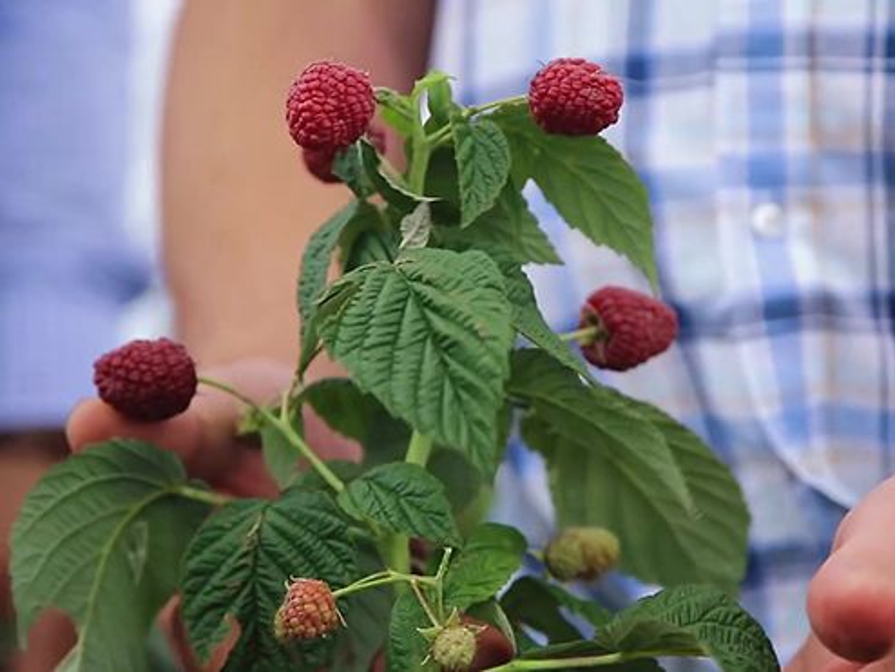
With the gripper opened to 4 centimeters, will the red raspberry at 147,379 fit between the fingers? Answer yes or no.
Yes.
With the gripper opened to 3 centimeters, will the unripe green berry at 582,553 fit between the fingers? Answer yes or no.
Yes.
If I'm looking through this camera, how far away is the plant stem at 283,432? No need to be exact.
69 centimeters.
